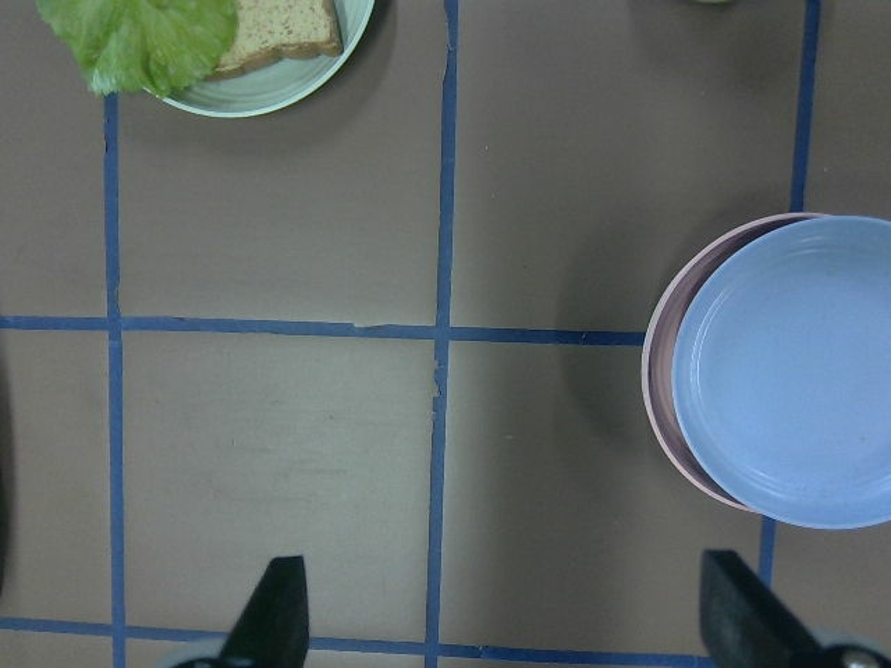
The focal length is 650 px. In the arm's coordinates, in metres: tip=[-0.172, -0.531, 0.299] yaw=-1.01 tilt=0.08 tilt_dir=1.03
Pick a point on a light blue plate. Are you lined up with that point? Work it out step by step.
Light blue plate: at (781, 372)
Going straight down, the gripper lands at: (485, 397)
Gap right in the image ≈ 0.204 m
Gap up in the image ≈ 0.017 m
Image right, in the arm's axes = (cos(yaw), sin(yaw)) = (cos(-1.01), sin(-1.01)) = (0.532, -0.847)
Image up, in the arm's axes = (-sin(yaw), cos(yaw)) = (0.847, 0.532)
Move = gap right × image right + gap up × image up = 0.204 × (0.532, -0.847) + 0.017 × (0.847, 0.532) = (0.123, -0.164) m
New position = tip + move = (-0.172, -0.531) + (0.123, -0.164) = (-0.049, -0.695) m
Length of the move = √(0.123² + (-0.164)²) = 0.205 m
Lined up (within 0.02 m)? 0.205 ≥ 0.02, so no
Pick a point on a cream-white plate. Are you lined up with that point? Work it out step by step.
Cream-white plate: at (255, 93)
Going straight down, the gripper lands at: (485, 397)
Gap right in the image ≈ -0.157 m
Gap up in the image ≈ 0.217 m
Image right, in the arm's axes = (cos(yaw), sin(yaw)) = (cos(-1.01), sin(-1.01)) = (0.532, -0.847)
Image up, in the arm's axes = (-sin(yaw), cos(yaw)) = (0.847, 0.532)
Move = gap right × image right + gap up × image up = -0.157 × (0.532, -0.847) + 0.217 × (0.847, 0.532) = (0.100, 0.248) m
New position = tip + move = (-0.172, -0.531) + (0.100, 0.248) = (-0.072, -0.283) m
Length of the move = √(0.100² + 0.248²) = 0.267 m
Lined up (within 0.02 m)? 0.267 ≥ 0.02, so no
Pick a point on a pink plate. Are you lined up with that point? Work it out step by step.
Pink plate: at (670, 312)
Going straight down, the gripper lands at: (485, 397)
Gap right in the image ≈ 0.127 m
Gap up in the image ≈ 0.060 m
Image right, in the arm's axes = (cos(yaw), sin(yaw)) = (cos(-1.01), sin(-1.01)) = (0.532, -0.847)
Image up, in the arm's axes = (-sin(yaw), cos(yaw)) = (0.847, 0.532)
Move = gap right × image right + gap up × image up = 0.127 × (0.532, -0.847) + 0.060 × (0.847, 0.532) = (0.118, -0.076) m
New position = tip + move = (-0.172, -0.531) + (0.118, -0.076) = (-0.054, -0.607) m
Length of the move = √(0.118² + (-0.076)²) = 0.140 m
Lined up (within 0.02 m)? 0.140 ≥ 0.02, so no
